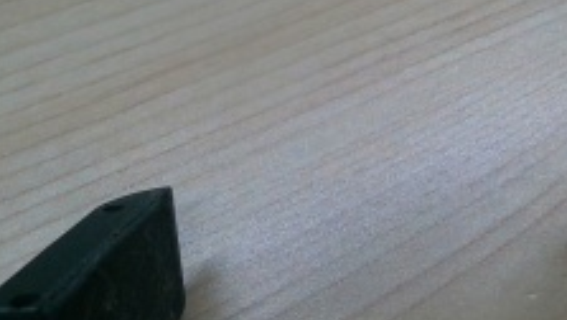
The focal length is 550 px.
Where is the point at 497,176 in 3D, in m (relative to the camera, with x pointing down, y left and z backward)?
(0.003, -0.044, -0.110)

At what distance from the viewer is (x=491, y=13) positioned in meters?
0.132

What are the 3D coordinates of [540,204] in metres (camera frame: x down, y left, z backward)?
(0.009, -0.052, -0.105)

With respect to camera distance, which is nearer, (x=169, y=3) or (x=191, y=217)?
(x=191, y=217)

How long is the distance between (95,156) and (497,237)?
0.085 meters

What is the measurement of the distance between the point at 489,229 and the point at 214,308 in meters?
0.054

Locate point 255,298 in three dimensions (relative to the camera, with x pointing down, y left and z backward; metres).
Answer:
(0.026, 0.005, -0.103)

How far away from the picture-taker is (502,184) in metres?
0.108

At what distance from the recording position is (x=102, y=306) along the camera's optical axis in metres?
0.070

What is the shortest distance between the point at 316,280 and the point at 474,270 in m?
0.030

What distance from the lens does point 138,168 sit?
0.120 meters

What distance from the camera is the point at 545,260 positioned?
0.099 meters

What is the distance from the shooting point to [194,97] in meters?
0.128

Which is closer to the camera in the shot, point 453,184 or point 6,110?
point 453,184

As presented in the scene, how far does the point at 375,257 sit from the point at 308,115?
0.036 m

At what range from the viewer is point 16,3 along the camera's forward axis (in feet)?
0.487

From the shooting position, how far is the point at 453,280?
10.0 centimetres

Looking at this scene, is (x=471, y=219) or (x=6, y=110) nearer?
(x=471, y=219)

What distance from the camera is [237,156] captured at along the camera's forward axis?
0.389 feet

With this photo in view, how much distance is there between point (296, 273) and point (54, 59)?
0.258 ft

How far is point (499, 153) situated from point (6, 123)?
0.352 feet
